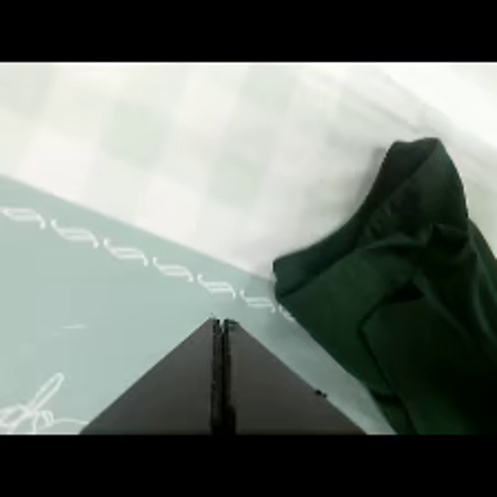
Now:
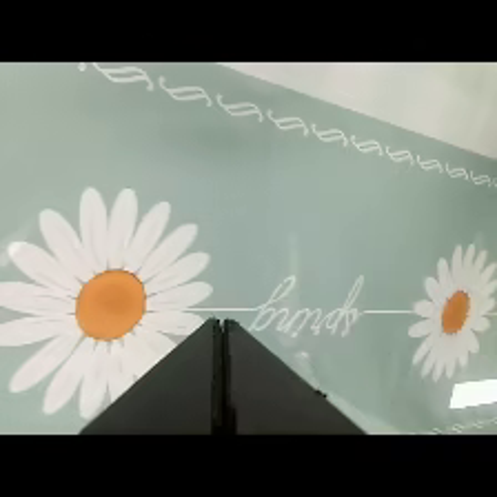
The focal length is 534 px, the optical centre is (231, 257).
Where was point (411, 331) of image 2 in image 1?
out of view
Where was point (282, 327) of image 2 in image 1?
out of view
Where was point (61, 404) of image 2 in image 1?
out of view
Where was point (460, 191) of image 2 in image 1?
out of view
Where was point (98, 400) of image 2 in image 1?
out of view
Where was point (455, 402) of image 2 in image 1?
out of view
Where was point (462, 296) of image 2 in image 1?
out of view
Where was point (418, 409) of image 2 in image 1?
out of view
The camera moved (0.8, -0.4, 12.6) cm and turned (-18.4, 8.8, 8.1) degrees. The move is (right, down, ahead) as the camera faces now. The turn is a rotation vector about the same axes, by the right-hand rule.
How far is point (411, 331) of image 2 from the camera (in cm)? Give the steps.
Same point in image 1: out of view, so can't triangulate
Depth ≈ 41.5 cm
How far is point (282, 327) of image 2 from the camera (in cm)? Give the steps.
Same point in image 1: out of view, so can't triangulate
Depth ≈ 33.8 cm
